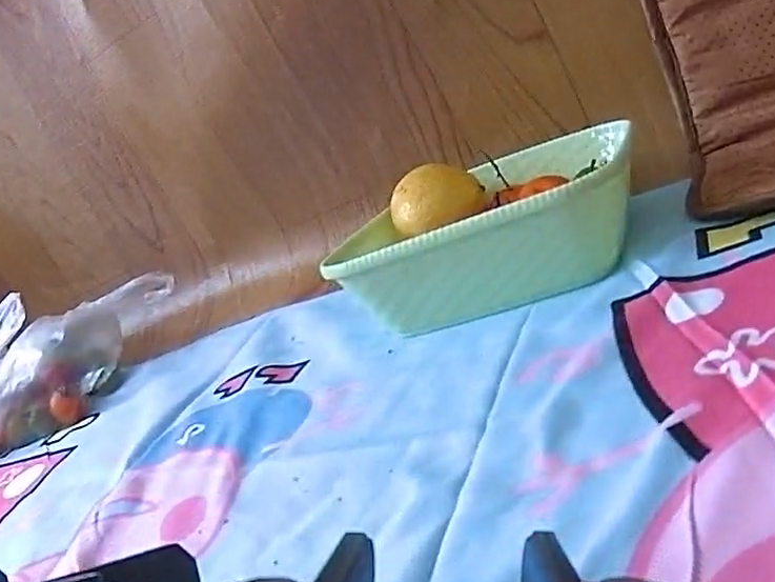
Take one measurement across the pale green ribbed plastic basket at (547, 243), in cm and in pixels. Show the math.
Real size ~ 15.4 cm
Edge pixels: (343, 287), (627, 192)
Apparent size = sqrt((627 - 343)**2 + (287 - 192)**2) = 299 px
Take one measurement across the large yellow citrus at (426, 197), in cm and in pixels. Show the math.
Real size ~ 5.7 cm
Edge pixels: (390, 211), (475, 180)
Apparent size = sqrt((475 - 390)**2 + (211 - 180)**2) = 90 px
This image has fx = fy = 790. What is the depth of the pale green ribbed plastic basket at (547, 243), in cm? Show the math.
Distance from the camera = focal length * real size / apparent size = 790 * 15.4 / 299 = 40.7 cm
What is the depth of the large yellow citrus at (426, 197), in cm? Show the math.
Distance from the camera = focal length * real size / apparent size = 790 * 5.7 / 90 = 50.0 cm
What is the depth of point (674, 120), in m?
0.503
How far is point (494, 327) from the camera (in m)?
0.387
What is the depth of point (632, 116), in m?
0.515
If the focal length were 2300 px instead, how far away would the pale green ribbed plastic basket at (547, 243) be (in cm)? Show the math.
Distance from the camera = focal length * real size / apparent size = 2300 * 15.4 / 299 = 118.5 cm
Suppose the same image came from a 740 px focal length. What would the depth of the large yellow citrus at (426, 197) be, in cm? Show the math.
Distance from the camera = focal length * real size / apparent size = 740 * 5.7 / 90 = 46.9 cm
